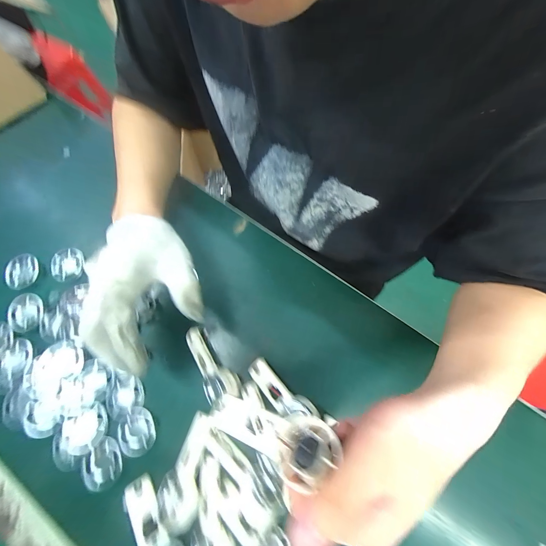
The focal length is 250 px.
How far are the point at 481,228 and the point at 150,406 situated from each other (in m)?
0.38

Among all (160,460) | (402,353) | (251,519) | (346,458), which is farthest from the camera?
(402,353)

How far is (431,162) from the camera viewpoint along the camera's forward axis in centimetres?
18.6

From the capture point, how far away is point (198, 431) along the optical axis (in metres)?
0.26

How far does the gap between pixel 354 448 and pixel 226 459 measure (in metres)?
0.17

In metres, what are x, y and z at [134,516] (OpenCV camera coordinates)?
(-0.131, 0.231, 0.233)

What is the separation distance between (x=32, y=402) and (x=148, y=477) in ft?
0.50

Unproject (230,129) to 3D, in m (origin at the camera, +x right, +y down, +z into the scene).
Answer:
(-0.049, -0.165, 0.281)

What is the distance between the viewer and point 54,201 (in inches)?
18.76

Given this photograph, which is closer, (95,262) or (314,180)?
(95,262)

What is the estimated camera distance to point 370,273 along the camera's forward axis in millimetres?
384

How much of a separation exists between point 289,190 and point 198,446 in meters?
0.30

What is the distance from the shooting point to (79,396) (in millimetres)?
272

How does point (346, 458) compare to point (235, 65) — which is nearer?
point (346, 458)

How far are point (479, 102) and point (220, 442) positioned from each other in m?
0.34

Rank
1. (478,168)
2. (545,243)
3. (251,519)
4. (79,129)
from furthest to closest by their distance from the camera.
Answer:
(79,129)
(251,519)
(545,243)
(478,168)

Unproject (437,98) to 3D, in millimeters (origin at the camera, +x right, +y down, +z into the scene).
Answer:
(103, -109, 153)

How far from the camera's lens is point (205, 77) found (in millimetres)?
256

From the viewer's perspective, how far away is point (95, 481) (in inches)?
9.79

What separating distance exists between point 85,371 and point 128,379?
4.7 cm

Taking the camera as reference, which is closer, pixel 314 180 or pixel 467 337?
pixel 467 337

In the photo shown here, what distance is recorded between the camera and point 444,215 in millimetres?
220

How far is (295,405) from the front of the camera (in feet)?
0.87
